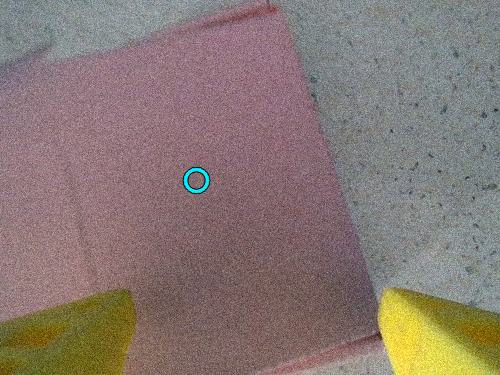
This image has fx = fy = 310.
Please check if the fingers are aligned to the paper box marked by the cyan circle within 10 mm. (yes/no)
no
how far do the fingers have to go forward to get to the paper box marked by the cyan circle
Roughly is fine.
About 42 mm.
